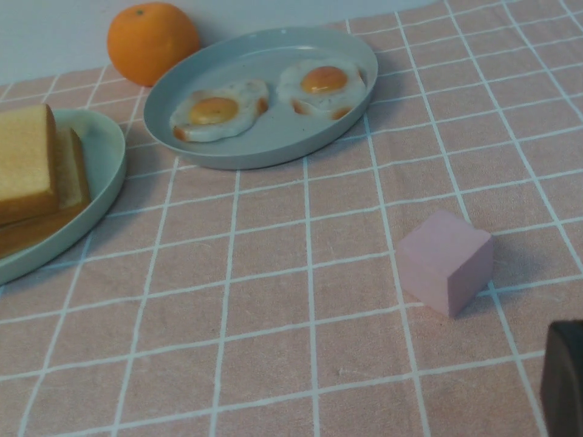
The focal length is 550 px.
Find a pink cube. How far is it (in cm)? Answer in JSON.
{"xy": [443, 260], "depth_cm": 25.8}
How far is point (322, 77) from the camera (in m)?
0.449
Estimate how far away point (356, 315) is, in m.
0.287
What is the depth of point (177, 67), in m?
0.474
